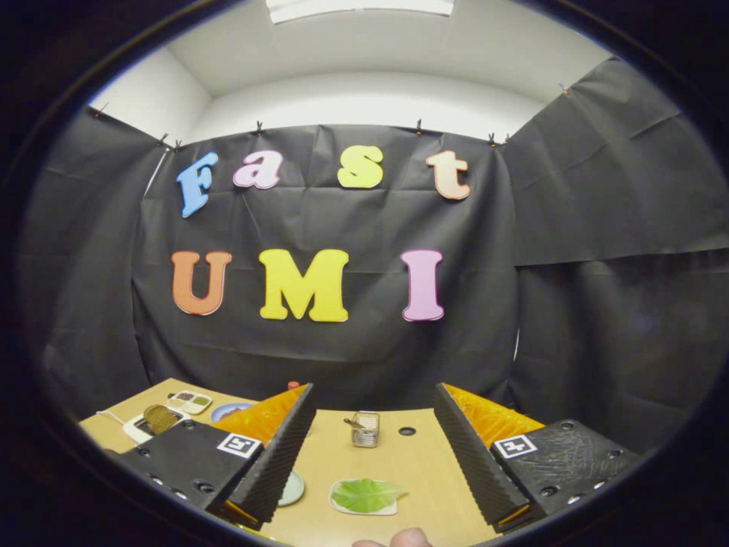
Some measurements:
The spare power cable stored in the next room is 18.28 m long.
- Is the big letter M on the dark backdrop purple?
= No, the letter M is yellow.
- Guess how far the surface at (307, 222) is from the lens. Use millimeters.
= 963
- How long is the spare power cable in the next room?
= The spare power cable is 18.28 m long.
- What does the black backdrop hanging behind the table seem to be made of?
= It seems to be made of fabric.
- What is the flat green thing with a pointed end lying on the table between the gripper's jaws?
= A green leaf
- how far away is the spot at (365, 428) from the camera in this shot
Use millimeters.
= 567
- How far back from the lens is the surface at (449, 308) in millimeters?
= 935
